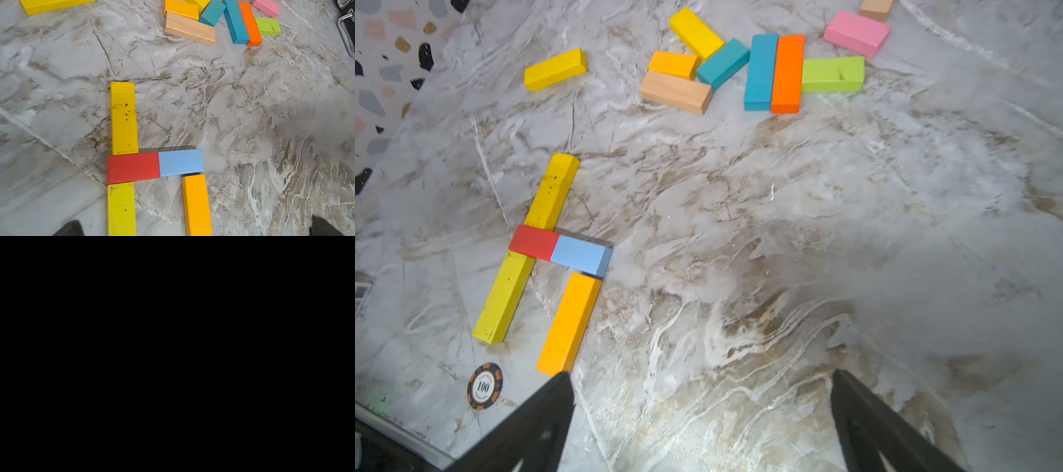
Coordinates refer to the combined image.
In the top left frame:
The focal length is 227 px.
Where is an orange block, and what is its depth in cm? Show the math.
Pixel: (197, 217)
Endpoints: (185, 219), (210, 217)
Apparent size = sqrt((210 - 185)^2 + (219 - 217)^2) = 25 px
Real size: about 3.2 cm
Distance from the camera = focal length * real size / apparent size = 227 * 3.2 / 25 = 29.1 cm
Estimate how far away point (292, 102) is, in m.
0.431
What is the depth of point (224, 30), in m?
0.426
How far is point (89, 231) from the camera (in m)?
0.244
